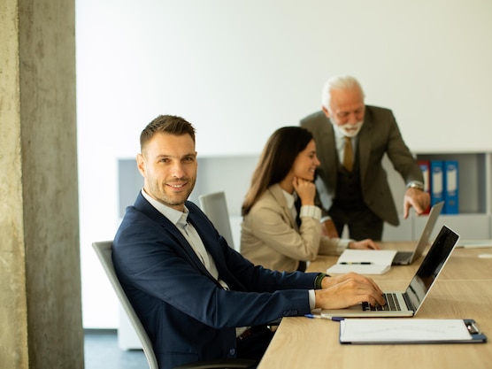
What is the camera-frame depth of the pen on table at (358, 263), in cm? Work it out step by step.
Edge pixels: (338, 263), (373, 263)
Actual span across the view ≈ 14.4 cm
Span in pixels = 373 - 338 = 35 px
Focal length ≈ 700 px
Distance = focal length · actual span / span in pixels = 700 · 14.4 / 35 = 288.0 cm
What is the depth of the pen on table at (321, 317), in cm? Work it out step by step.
Edge pixels: (304, 315), (344, 319)
Actual span across the view ≈ 10.7 cm
Span in pixels = √((344 - 304)² + (319 - 315)²) = 40 px
Distance = focal length · actual span / span in pixels = 700 · 10.7 / 40 = 187.2 cm
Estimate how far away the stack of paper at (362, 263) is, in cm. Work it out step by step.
Edge pixels: (327, 269), (390, 268)
Actual span across the view ≈ 26.3 cm
Span in pixels = √((390 - 327)² + (269 - 268)²) = 63 px
Distance = focal length · actual span / span in pixels = 700 · 26.3 / 63 = 292.2 cm
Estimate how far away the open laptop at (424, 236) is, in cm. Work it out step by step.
Edge pixels: (443, 202), (394, 265)
Actual span across the view ≈ 34.5 cm
Span in pixels = √((443 - 394)² + (265 - 202)²) = 80 px
Distance = focal length · actual span / span in pixels = 700 · 34.5 / 80 = 301.9 cm
